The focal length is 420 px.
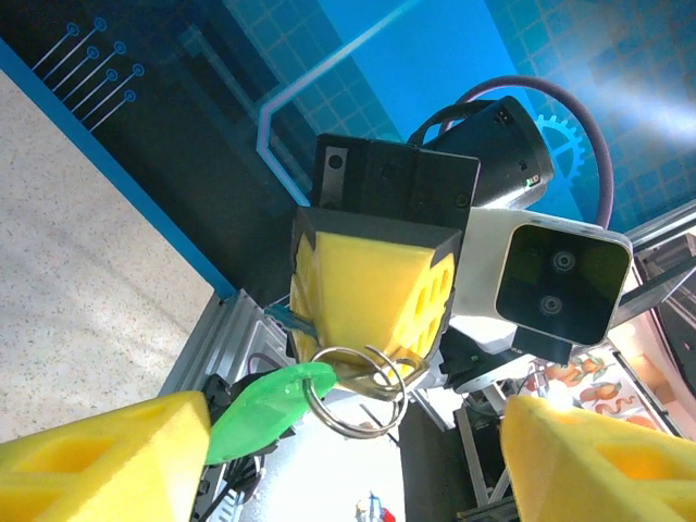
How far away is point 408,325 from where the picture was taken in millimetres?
116

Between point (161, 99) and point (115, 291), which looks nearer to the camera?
point (115, 291)

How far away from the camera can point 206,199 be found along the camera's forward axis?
72.8 cm

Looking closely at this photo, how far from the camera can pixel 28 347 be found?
0.43 m

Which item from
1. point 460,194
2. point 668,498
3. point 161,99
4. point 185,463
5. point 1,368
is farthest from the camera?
point 161,99

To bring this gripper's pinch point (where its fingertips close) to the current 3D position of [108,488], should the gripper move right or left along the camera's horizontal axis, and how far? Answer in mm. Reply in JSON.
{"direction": "left", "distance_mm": 35}

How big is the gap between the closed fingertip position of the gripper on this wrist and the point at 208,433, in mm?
33

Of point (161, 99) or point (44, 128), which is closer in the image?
point (44, 128)

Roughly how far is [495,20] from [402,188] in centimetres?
54.7

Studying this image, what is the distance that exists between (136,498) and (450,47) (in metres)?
0.66

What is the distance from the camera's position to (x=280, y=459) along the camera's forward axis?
2.192 feet

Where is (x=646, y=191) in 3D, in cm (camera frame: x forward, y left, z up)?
(69.6, -49.6, 11.4)

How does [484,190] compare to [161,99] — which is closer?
[484,190]

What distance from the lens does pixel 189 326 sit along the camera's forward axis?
2.098 feet

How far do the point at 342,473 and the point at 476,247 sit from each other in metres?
0.75

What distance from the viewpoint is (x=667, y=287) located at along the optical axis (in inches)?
25.03

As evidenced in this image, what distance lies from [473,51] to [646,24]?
23.6 cm

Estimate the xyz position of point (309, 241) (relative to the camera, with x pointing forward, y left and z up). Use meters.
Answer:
(0.131, 0.012, 0.006)

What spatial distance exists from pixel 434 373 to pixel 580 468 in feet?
1.51

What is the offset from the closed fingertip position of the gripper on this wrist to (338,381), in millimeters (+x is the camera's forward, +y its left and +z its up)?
(8, 3, 5)

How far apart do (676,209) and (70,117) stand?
99.7 cm

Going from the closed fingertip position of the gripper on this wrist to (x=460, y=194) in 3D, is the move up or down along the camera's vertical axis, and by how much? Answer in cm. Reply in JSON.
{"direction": "up", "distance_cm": 6.0}

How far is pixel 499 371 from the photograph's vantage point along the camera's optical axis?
1.620ft

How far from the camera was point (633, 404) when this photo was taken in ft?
12.07

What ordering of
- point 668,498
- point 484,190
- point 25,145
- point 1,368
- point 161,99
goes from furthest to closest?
point 161,99, point 25,145, point 1,368, point 484,190, point 668,498

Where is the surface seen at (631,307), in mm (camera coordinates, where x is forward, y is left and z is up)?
(667, -451, -75)

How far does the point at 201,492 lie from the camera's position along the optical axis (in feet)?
1.66
